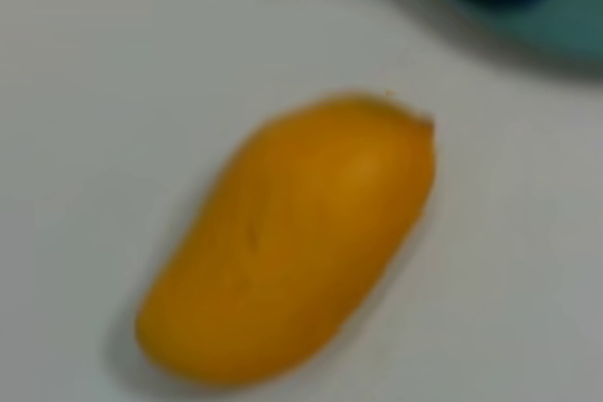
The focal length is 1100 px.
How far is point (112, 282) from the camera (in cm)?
42.6
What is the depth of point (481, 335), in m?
0.398
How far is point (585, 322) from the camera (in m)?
0.390
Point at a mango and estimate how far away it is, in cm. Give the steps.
Pixel: (289, 236)
Edges: (197, 382), (382, 100)
Size in pixels = sqrt((382 - 197)^2 + (382 - 100)^2) = 337 px
Actual size ≈ 11.3 cm
Distance from the camera = focal length * actual size / size in pixels = 1100 * 11.3 / 337 = 36.9 cm
